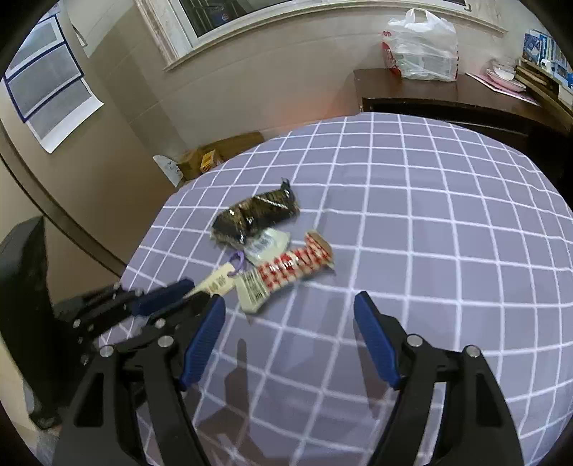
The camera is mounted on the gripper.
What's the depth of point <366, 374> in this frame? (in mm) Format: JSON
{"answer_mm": 105}
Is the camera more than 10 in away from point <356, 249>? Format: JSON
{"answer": false}
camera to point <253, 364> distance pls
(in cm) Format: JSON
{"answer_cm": 12.8}
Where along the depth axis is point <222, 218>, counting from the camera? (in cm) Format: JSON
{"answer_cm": 18.0}
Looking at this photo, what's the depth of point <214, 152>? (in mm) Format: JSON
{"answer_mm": 1091}
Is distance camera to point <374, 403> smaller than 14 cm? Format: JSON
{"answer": true}
